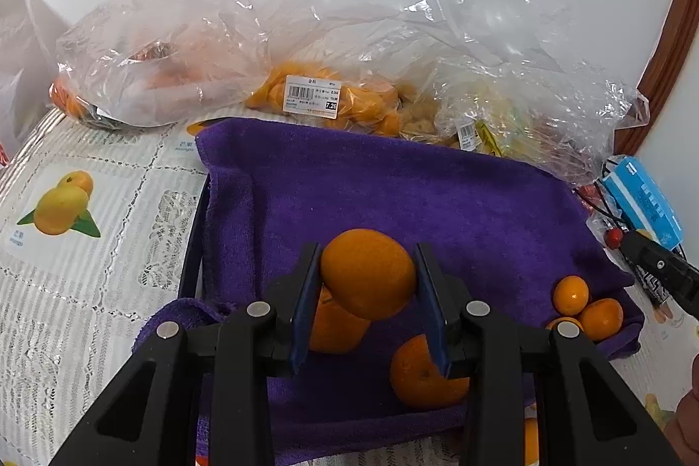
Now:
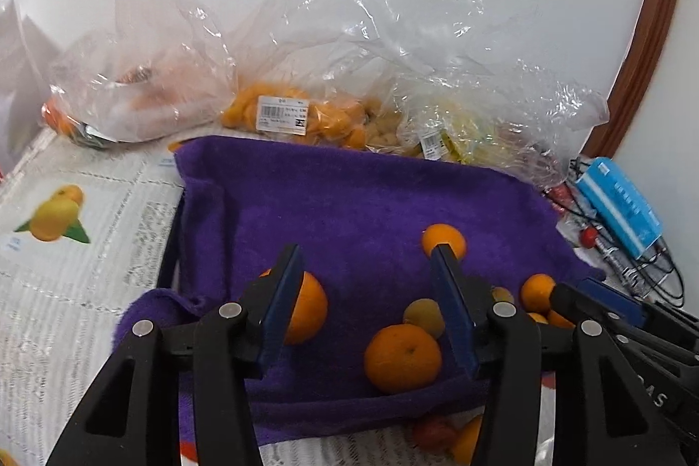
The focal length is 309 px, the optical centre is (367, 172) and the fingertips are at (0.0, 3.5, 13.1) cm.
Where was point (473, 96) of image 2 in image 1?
[515, 87]
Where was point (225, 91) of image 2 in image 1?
[255, 69]
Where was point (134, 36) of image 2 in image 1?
[152, 7]
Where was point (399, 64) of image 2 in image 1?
[460, 50]
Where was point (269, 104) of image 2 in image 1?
[298, 84]
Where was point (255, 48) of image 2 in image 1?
[292, 23]
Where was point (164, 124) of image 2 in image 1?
[187, 106]
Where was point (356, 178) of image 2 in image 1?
[395, 167]
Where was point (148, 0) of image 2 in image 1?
out of view
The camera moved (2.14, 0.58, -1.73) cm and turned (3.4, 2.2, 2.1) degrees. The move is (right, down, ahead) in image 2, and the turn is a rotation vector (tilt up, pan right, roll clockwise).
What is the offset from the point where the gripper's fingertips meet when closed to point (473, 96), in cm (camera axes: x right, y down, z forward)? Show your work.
Same point in image 1: (515, 87)
Lens distortion: too large to triangulate
Depth by eye ≈ 28.0 cm
Right of the camera ≈ 10.3 cm
Down from the camera ≈ -7.4 cm
Offset = (right, down, depth) - fingertips = (10.3, -7.4, 28.0) - (0.0, 3.5, 13.1) = (10.3, -10.9, 14.9) cm
Between the fingers? no
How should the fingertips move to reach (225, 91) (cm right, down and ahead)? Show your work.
Same point in image 1: (255, 69)
Lens distortion: too large to triangulate
Depth by eye ≈ 20.1 cm
Right of the camera ≈ -10.2 cm
Down from the camera ≈ -5.8 cm
Offset = (right, down, depth) - fingertips = (-10.2, -5.8, 20.1) - (0.0, 3.5, 13.1) = (-10.2, -9.3, 7.0) cm
Between the fingers? no
